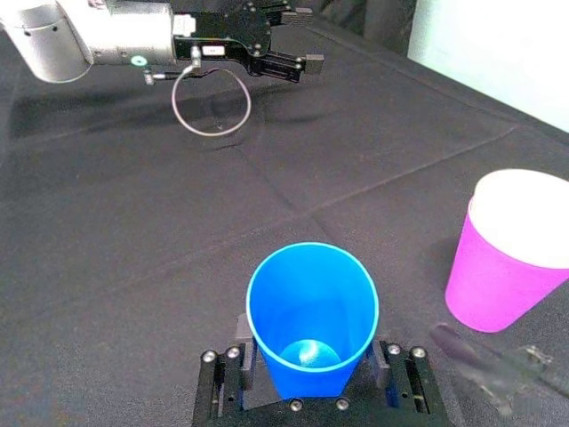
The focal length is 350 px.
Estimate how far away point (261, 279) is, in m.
0.174
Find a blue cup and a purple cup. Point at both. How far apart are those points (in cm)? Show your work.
Blue cup: at (313, 302), depth: about 19.6 cm
Purple cup: at (512, 253), depth: about 17.3 cm
Gap in the image plane: about 10.2 cm
Depth gap = 19.6 - 17.3 = 2.3 cm
Total distance = sqrt(gap in the image plane^2 + depth gap^2) = sqrt(10.2^2 + 2.3^2) = 10.5 cm
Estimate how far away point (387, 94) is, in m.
0.491
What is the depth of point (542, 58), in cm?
65.2
